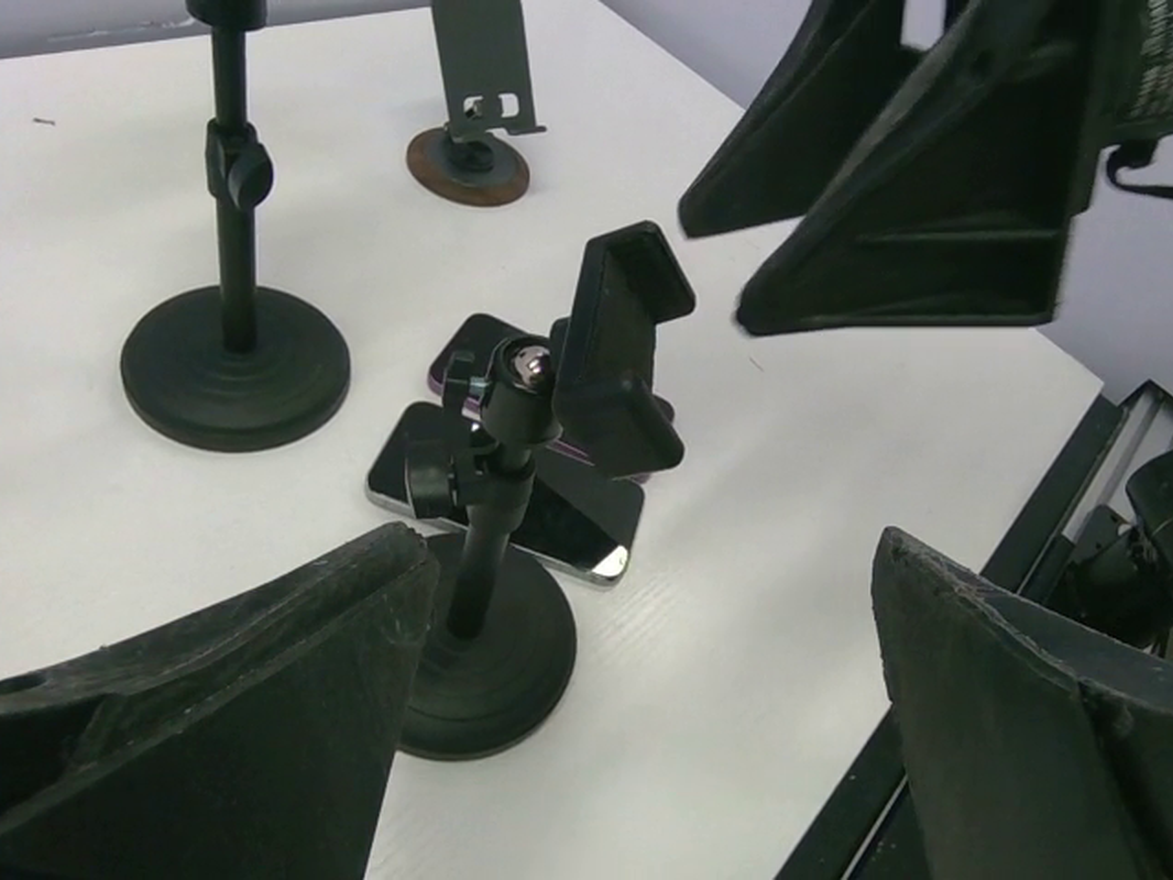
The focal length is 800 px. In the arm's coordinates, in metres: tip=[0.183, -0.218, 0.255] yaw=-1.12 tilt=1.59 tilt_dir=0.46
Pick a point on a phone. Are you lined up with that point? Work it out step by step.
Phone: at (578, 530)
Going straight down, the gripper lands at: (477, 853)
Error right in the image ≈ 0.027 m
Error up in the image ≈ 0.164 m
Image right, in the arm's axes = (cos(yaw), sin(yaw)) = (cos(-1.12), sin(-1.12)) = (0.436, -0.900)
Image up, in the arm's axes = (-sin(yaw), cos(yaw)) = (0.900, 0.436)
Move = error right × image right + error up × image up = 0.027 × (0.436, -0.900) + 0.164 × (0.900, 0.436) = (0.159, 0.047) m
New position = tip + move = (0.183, -0.218) + (0.159, 0.047) = (0.342, -0.171) m
Length of the move = √(0.159² + 0.047²) = 0.166 m
Lined up (within 0.02 m)? 0.166 ≥ 0.02, so no
